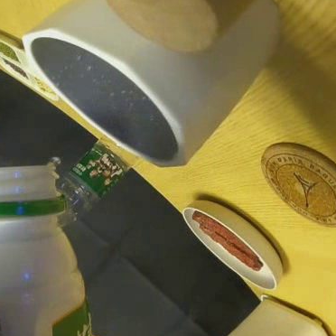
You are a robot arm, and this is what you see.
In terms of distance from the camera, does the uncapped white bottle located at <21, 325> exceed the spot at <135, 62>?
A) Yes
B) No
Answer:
B
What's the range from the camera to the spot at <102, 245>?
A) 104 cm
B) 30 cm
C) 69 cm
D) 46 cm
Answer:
C
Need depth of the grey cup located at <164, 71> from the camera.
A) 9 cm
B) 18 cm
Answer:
A
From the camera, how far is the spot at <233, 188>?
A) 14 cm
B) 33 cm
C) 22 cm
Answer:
B
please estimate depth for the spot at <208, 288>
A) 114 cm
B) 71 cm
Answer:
B
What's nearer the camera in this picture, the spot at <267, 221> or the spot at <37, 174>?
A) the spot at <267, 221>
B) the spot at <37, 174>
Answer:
B
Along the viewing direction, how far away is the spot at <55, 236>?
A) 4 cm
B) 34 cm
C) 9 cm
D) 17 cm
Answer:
C
